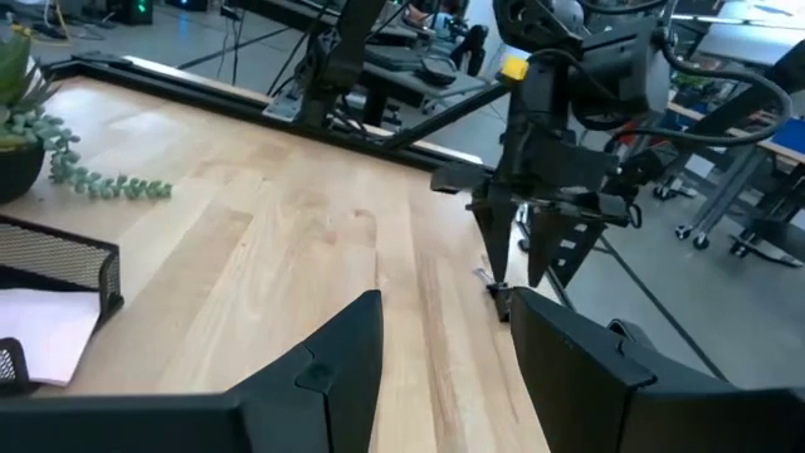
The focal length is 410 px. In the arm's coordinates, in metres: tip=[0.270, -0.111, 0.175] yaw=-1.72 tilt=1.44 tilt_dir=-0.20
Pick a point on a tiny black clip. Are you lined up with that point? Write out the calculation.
Tiny black clip: at (499, 300)
Going straight down, the gripper lands: below the image
Gap right in the image ≈ 0.155 m
Gap up in the image ≈ 0.272 m
Image right, in the arm's axes = (cos(yaw), sin(yaw)) = (cos(-1.72), sin(-1.72)) = (-0.149, -0.989)
Image up, in the arm's axes = (-sin(yaw), cos(yaw)) = (0.989, -0.149)
Move = gap right · image right + gap up · image up = 0.155 · (-0.149, -0.989) + 0.272 · (0.989, -0.149) = (0.246, -0.194) m
Goal = tip + move = (0.270, -0.111) + (0.246, -0.194) = (0.516, -0.305) m
Length of the move = √(0.246² + (-0.194)²) = 0.313 m
Lined up (within 0.02 m)? 0.313 ≥ 0.02, so no
